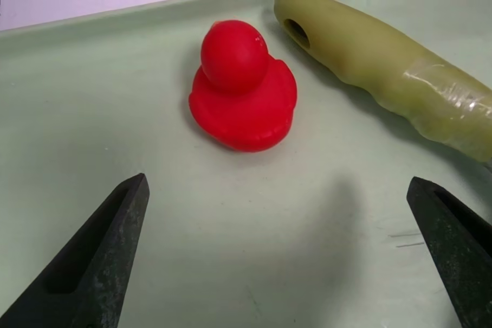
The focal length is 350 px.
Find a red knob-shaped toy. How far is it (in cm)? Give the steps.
Position in the image: (242, 99)
Edges: (231, 147), (259, 33)
Size in the image = sqrt((259 - 231)^2 + (147 - 33)^2) = 117 px
True size ≈ 4.5 cm
Distance from the camera = focal length * true size / size in the image = 350 * 4.5 / 117 = 13.5 cm
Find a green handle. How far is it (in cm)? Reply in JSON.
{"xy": [459, 114], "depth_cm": 13.9}
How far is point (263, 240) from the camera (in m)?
0.155
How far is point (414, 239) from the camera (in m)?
0.155
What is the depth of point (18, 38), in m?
0.167
